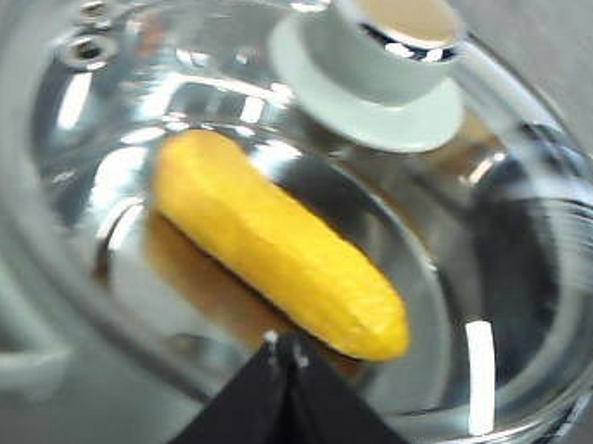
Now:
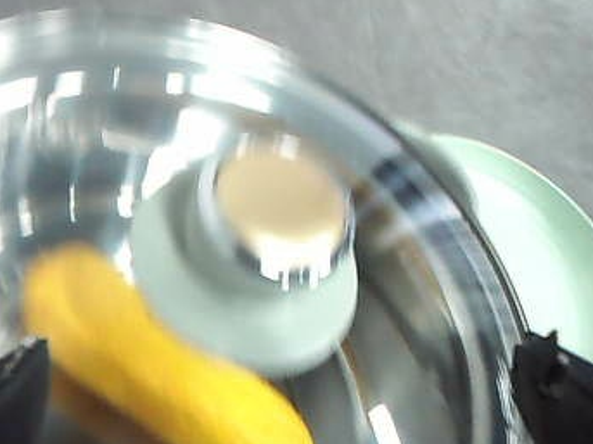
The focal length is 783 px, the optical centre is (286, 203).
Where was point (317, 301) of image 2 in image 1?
[428, 104]
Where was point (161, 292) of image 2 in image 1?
[295, 82]
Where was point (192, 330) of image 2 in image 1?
[319, 111]
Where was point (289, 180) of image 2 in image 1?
out of view
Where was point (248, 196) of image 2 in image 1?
[374, 0]
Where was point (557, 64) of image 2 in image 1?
out of view
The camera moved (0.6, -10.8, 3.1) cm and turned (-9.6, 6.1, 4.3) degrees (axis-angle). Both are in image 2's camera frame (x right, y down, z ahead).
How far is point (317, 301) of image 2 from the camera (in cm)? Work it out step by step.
Match in image 1: (428, 104)
Lens distortion: small
Corrected for the turn = (428, 104) rotated by (9.6, -6.1, -4.3) degrees = (334, -39)
Parallax in y = -39 - 301 = -340 px
Pixels from centre = -39 - 203 = -242 px
Depth = (focal length * move down - pixels from centre * move ahead) / parallax = (783 * (-10.8) - (-242) * 3.1) / (-340) = (-8456.4 - (-750.2)) / (-340) = -7706.2 / (-340) = 22.7 cm
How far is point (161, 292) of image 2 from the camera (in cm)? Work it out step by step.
Match in image 1: (295, 82)
Lens distortion: small
Corrected for the turn = (295, 82) rotated by (9.6, -6.1, -4.3) degrees = (195, -55)
Parallax in y = -55 - 292 = -347 px
Pixels from centre = -55 - 203 = -258 px
Depth = (focal length * move down - pixels from centre * move ahead) / parallax = (783 * (-10.8) - (-258) * 3.1) / (-347) = (-8456.4 - (-799.8)) / (-347) = -7656.6 / (-347) = 22.1 cm
